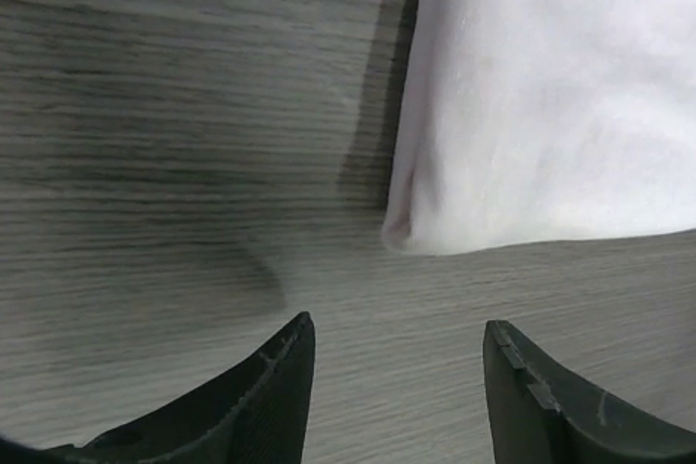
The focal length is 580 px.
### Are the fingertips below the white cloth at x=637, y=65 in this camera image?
yes

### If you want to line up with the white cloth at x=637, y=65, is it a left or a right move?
right

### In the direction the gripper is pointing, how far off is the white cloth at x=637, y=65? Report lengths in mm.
68

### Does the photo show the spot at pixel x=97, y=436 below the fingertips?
yes

